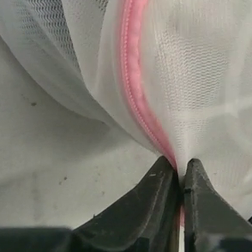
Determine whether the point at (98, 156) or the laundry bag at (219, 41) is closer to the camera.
the laundry bag at (219, 41)

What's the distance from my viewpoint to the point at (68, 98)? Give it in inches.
7.8 in

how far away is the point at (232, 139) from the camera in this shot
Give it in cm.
14.7 cm

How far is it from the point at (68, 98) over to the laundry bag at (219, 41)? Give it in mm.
94 mm

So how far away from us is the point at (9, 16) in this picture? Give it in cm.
16.2 cm

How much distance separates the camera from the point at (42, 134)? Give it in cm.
20.4 cm

